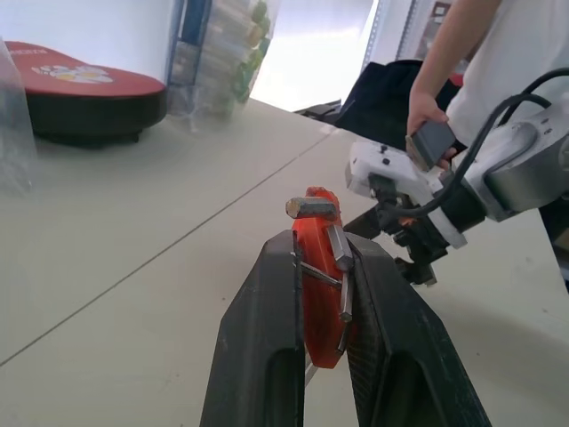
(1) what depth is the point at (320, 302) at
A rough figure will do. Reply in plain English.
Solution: The point at (320, 302) appears at a camera distance of 0.08 m.
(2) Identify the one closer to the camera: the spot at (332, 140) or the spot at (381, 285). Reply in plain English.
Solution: Of the spot at (332, 140) and the spot at (381, 285), the camera is closer to the spot at (381, 285).
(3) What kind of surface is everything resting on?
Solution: Things are resting on a pale, cream-colored tabletop with a thin dark seam running across it.
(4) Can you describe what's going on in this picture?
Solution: Dark gripper fingers in the foreground are holding a red-orange object with metal pieces on it above a pale table. On the right there is a white and black robot arm with a dark cable, and a person in a white top stands beside it holding a small dark object. A red and black case and some clear plastic bags are in the background on the left.
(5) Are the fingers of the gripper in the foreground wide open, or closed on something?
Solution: They are closed around a red-orange object with metal pieces.
